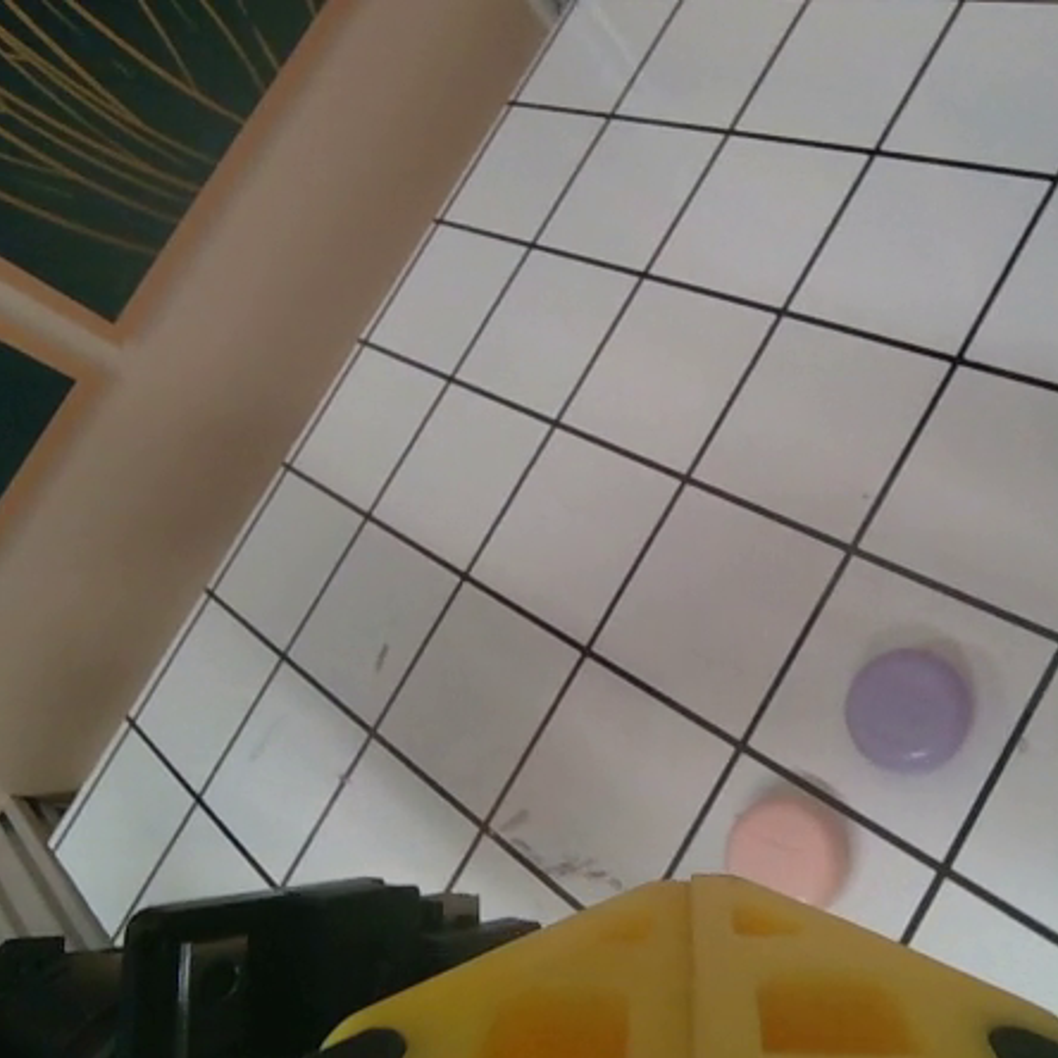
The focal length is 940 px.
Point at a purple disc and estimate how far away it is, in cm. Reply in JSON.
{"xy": [906, 711], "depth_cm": 36.5}
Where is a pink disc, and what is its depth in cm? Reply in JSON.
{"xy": [787, 839], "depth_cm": 36.9}
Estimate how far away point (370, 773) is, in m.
0.511
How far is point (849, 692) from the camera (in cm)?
38.3
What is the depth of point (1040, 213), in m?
0.435
